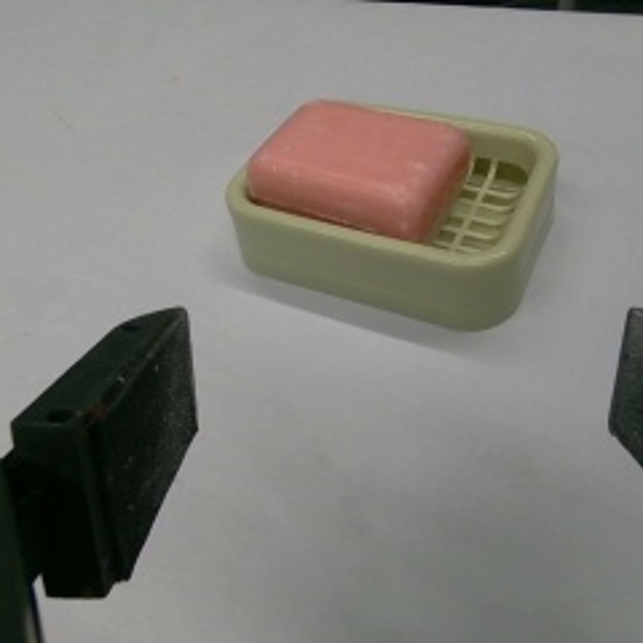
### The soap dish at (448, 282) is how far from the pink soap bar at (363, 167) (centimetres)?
5.5 cm

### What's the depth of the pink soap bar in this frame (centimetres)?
21.6 cm

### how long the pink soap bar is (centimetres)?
7.7 cm

